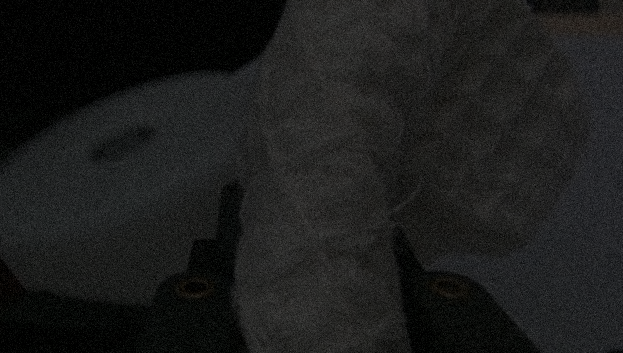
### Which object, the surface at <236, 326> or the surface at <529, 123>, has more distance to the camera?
The surface at <529, 123>

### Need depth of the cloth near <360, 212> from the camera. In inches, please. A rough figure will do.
3 in

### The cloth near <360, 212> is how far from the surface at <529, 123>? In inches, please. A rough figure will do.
3 in

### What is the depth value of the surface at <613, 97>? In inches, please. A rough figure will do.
12 in

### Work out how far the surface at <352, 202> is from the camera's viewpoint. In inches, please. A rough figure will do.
3 in

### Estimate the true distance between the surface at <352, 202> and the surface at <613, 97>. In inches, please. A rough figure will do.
12 in

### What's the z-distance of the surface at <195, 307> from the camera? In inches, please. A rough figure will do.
3 in

